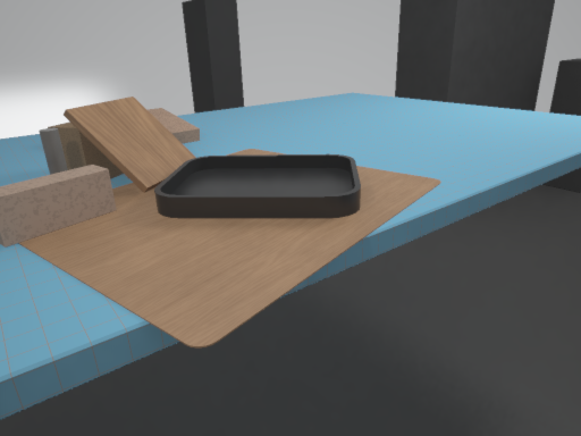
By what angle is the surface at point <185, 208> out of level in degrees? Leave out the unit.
90
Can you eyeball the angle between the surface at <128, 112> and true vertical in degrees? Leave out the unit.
48
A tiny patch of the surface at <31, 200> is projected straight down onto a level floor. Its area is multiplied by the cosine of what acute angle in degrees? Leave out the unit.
90
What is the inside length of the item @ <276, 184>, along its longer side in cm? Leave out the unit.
21.8
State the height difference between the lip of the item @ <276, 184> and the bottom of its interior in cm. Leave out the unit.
1.8
